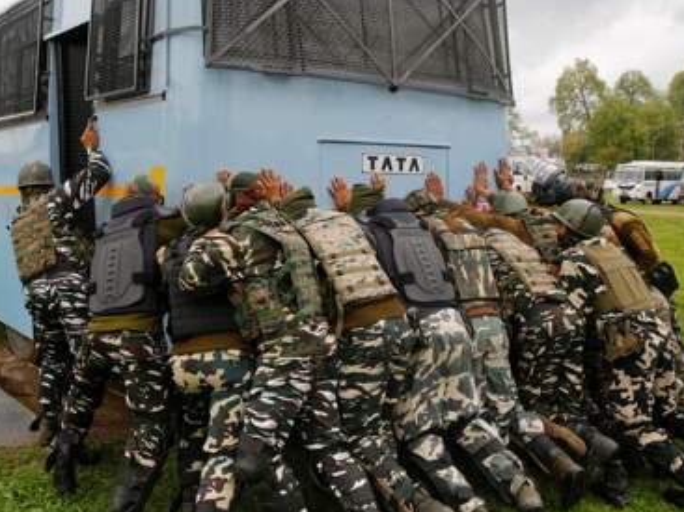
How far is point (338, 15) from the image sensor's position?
5.30 metres

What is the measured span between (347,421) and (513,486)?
911 millimetres

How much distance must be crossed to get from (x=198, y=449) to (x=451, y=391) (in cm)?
136

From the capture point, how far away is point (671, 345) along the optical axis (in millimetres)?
4873

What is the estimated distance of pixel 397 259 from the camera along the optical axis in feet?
14.0

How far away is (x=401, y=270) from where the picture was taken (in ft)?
14.0

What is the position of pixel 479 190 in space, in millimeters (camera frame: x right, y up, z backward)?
(1017, 482, -5890)

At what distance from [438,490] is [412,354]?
2.31 feet

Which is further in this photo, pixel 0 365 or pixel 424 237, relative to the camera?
pixel 0 365

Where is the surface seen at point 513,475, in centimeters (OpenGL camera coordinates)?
(87, -112, -403)

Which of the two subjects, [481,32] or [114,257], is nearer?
[114,257]

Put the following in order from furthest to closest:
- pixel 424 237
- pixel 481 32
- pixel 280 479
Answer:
pixel 481 32 → pixel 424 237 → pixel 280 479

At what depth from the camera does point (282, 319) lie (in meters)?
3.61

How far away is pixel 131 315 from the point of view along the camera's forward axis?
398 cm

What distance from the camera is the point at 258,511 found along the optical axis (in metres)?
4.32

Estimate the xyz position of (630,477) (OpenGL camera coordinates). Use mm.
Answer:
(1788, -1378, -4947)

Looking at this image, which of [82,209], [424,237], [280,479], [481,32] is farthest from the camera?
[481,32]

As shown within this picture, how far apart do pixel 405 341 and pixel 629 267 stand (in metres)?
1.69

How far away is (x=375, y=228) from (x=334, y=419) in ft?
3.75

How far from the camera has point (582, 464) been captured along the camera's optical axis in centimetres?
452

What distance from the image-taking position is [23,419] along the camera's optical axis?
19.6ft

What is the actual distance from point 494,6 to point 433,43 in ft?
2.85

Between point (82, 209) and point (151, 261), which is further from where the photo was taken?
point (82, 209)
